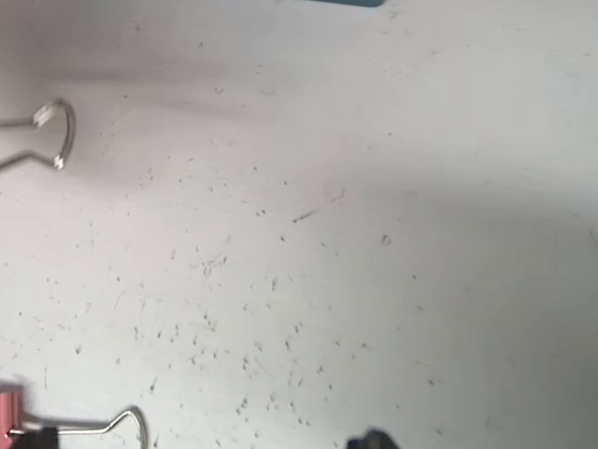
- Depth estimate for the spot at pixel (123, 330), please.
(A) 248 millimeters
(B) 145 millimeters
- (A) 248 millimeters
- Depth estimate for the spot at pixel (364, 227), please.
(A) 113 millimeters
(B) 242 millimeters
(C) 516 millimeters
(D) 1101 millimeters
- (B) 242 millimeters
- Depth estimate for the spot at pixel (205, 90), please.
(A) 1031 millimeters
(B) 2036 millimeters
(C) 522 millimeters
(D) 264 millimeters
- (D) 264 millimeters
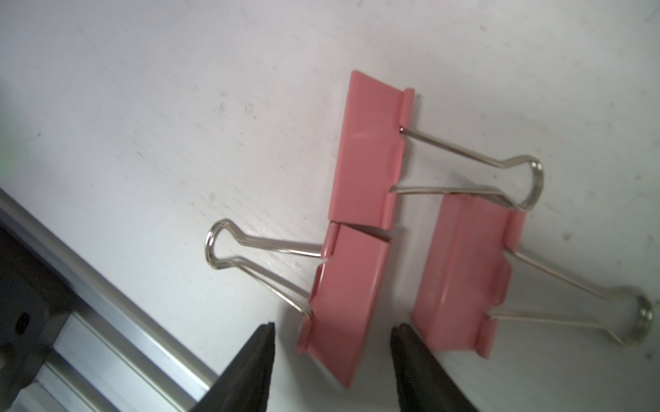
- Depth estimate for the spot at pixel (491, 314), please.
(A) 57 millimeters
(B) 89 millimeters
(C) 37 millimeters
- (B) 89 millimeters
- Depth estimate for the spot at pixel (526, 351), please.
(A) 168 millimeters
(B) 314 millimeters
(C) 90 millimeters
(D) 587 millimeters
- (C) 90 millimeters
- Depth estimate for the spot at pixel (590, 397), please.
(A) 131 millimeters
(B) 196 millimeters
(C) 87 millimeters
- (C) 87 millimeters
